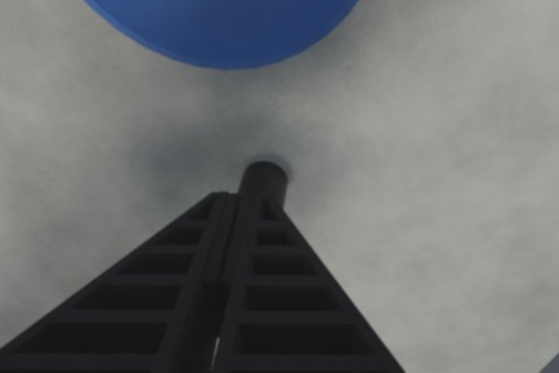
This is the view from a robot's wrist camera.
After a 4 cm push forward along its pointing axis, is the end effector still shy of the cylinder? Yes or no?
Yes

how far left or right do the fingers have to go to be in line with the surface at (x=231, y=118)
2.9 cm to the left

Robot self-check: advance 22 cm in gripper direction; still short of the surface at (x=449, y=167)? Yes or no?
No

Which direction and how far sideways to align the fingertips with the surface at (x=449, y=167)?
9.2 cm to the right

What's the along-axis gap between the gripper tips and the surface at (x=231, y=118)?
Roughly 11.8 cm

